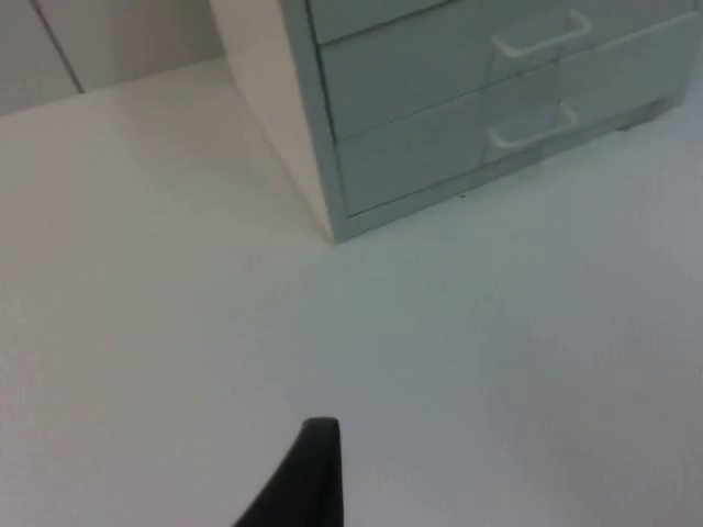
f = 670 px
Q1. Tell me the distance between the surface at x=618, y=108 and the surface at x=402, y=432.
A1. I'd say 33.6 centimetres.

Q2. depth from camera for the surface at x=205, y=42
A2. The camera is 71.9 centimetres from the surface at x=205, y=42.

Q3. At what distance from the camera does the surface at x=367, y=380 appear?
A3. The depth is 45.7 centimetres.

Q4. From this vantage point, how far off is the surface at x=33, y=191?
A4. Maybe 62.7 centimetres.

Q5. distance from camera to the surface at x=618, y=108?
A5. Somewhere near 56.8 centimetres.

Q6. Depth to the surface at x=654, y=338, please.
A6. 45.5 centimetres or so.

